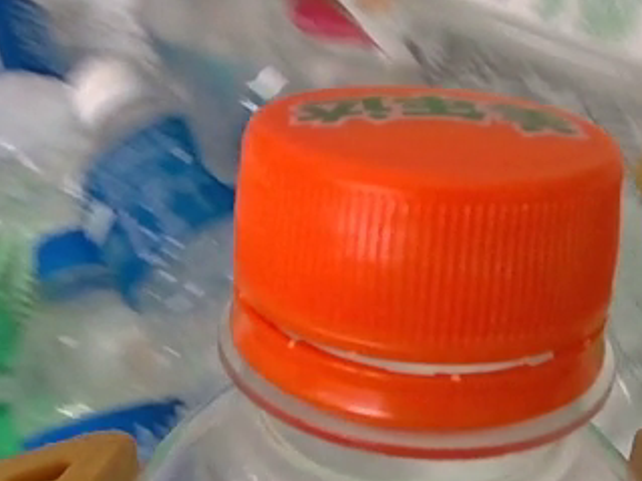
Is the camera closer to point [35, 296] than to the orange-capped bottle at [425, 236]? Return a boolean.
False

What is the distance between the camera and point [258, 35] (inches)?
8.6 in.

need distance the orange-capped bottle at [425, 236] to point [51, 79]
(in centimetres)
27.7 cm.

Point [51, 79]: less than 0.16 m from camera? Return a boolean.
False

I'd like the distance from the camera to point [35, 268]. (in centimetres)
30.6 cm.

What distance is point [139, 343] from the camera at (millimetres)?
288 mm.

